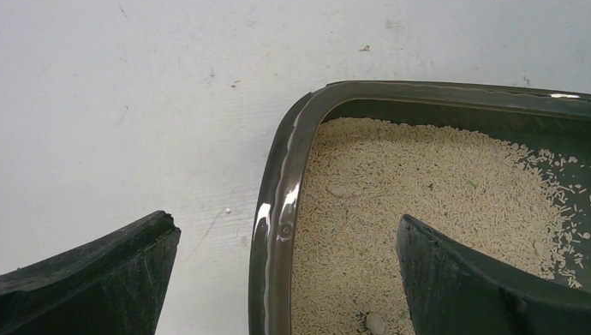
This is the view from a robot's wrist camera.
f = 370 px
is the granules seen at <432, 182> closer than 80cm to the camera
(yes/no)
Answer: yes
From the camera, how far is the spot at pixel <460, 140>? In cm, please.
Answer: 34.3cm
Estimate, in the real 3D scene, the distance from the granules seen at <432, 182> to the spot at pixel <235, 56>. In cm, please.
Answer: 23.6cm
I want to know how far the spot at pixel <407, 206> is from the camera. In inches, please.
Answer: 12.8in
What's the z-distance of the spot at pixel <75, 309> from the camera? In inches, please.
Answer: 3.3in
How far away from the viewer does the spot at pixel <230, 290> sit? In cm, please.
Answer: 34.0cm
